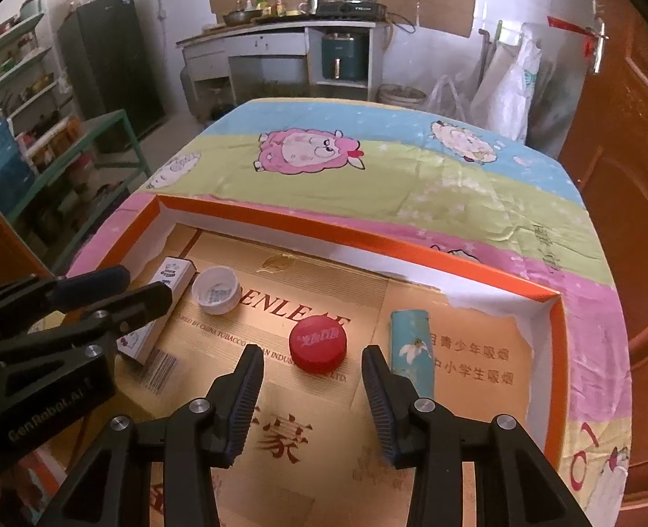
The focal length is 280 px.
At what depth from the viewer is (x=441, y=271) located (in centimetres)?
15.4

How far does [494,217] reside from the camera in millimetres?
216

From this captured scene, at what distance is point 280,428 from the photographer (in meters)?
0.117

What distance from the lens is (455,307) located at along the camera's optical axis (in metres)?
0.157

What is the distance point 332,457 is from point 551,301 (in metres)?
0.155

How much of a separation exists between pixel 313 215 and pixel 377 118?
0.212 meters

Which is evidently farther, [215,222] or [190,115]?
[190,115]

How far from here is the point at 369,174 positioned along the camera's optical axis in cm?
24.9

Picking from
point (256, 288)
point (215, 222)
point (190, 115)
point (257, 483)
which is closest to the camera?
point (257, 483)

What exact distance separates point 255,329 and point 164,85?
111.65 inches

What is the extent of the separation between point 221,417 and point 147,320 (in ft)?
0.262

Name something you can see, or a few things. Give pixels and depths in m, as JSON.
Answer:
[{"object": "red bottle cap", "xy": [318, 344], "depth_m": 0.134}, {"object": "box", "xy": [151, 338], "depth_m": 0.140}, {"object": "teal lighter", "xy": [412, 348], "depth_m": 0.131}]

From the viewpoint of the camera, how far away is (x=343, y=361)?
0.140 m

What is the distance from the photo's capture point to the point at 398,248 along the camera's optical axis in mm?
155

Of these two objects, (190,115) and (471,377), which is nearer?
(471,377)

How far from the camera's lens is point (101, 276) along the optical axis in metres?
0.129

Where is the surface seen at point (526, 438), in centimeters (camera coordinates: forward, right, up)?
(5.2, 5.9, -4.8)

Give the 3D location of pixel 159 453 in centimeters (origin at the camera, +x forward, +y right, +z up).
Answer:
(5.7, -4.8, -5.5)
